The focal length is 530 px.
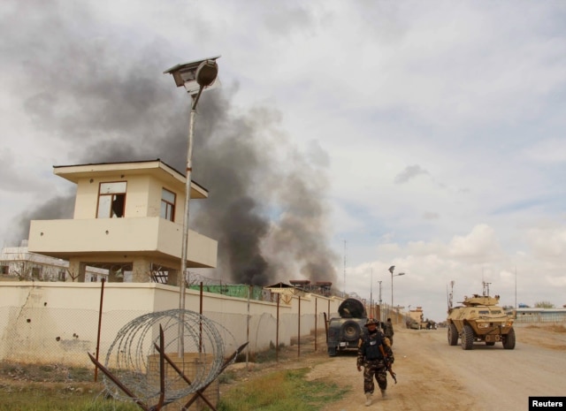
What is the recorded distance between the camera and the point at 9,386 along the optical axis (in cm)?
1154

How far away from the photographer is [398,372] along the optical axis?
15156 millimetres

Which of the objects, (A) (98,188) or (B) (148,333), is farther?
(A) (98,188)

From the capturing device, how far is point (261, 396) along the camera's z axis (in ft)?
35.4

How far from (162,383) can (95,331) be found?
30.2 ft

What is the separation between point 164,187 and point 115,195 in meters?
2.13

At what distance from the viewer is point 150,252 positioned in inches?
824

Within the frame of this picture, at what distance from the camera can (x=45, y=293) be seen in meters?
16.1

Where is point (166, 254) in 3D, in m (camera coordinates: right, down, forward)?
(-4.77, 2.03, 21.56)

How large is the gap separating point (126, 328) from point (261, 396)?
4.21 m

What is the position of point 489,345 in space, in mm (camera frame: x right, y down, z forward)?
(9966, 6743, 25359)

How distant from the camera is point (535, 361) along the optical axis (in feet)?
58.9

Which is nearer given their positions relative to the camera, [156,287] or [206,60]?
[206,60]

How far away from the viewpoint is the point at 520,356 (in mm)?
19969

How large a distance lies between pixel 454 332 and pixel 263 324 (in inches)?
392

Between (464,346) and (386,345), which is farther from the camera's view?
(464,346)

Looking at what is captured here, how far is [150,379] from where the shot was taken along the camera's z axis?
8445 millimetres

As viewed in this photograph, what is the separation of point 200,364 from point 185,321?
1083 millimetres

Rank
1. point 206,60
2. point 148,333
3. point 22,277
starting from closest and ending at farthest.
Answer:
point 206,60
point 148,333
point 22,277

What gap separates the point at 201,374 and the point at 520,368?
11.7 metres

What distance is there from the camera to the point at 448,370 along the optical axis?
15.4 m

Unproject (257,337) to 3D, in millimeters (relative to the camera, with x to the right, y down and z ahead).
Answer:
(-998, 5215, 20797)

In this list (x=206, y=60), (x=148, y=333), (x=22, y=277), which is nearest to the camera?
(x=206, y=60)
